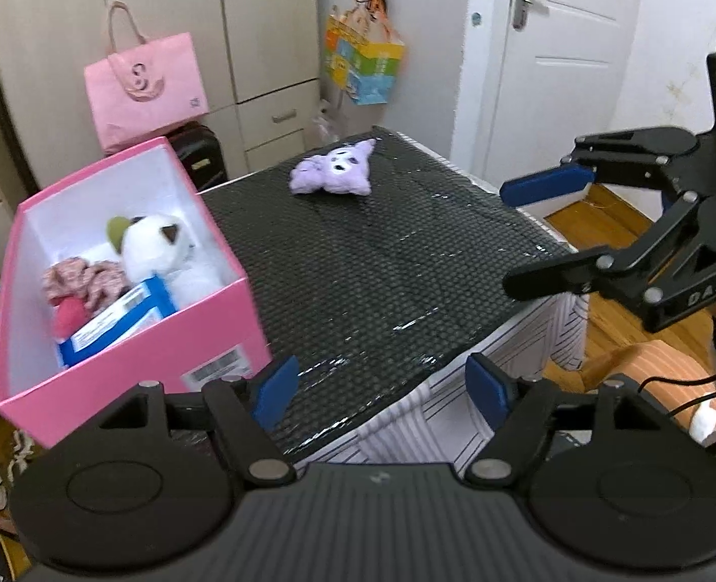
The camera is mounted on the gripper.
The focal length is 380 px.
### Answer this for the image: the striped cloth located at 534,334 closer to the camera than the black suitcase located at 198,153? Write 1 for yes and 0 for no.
1

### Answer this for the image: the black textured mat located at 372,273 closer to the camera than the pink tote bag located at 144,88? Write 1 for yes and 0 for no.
1

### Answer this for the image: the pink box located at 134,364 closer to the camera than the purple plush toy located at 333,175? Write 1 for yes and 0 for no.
1

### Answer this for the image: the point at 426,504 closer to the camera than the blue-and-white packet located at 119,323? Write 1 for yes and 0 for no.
1

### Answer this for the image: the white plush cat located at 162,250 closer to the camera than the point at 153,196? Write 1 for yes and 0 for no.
1

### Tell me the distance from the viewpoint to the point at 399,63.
0.899 m

